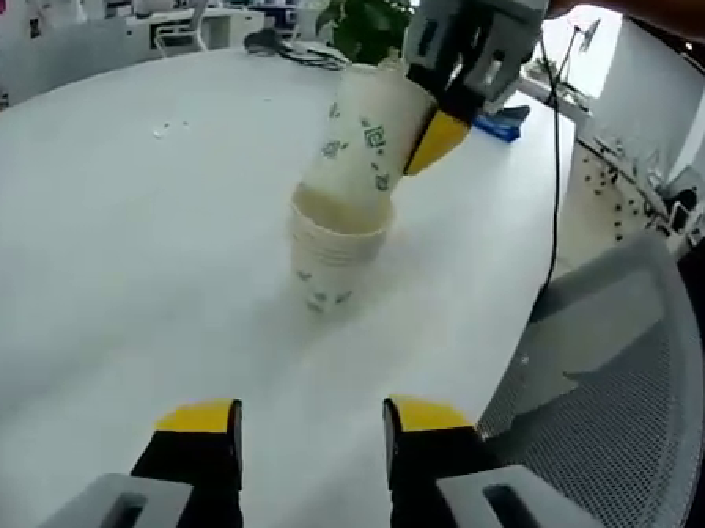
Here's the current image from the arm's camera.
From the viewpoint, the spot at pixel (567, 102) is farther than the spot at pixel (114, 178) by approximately 208.9 cm.
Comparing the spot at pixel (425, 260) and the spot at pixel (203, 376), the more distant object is the spot at pixel (425, 260).
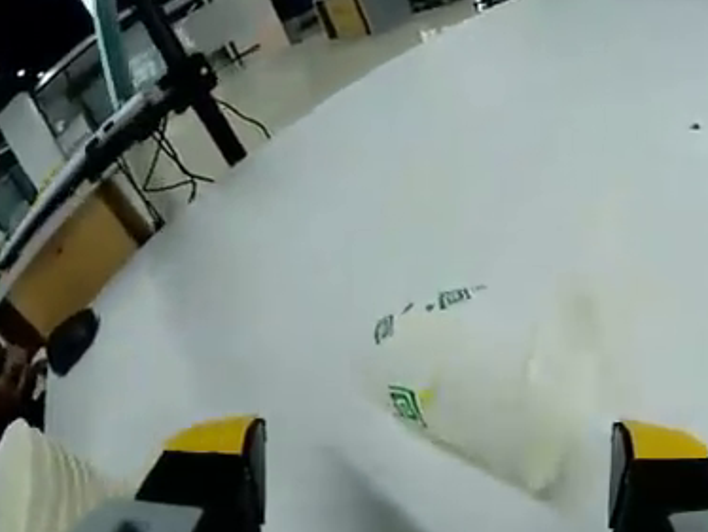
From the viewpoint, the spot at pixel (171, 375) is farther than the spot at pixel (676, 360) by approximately 15.2 cm.
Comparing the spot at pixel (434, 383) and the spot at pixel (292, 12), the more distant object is the spot at pixel (292, 12).
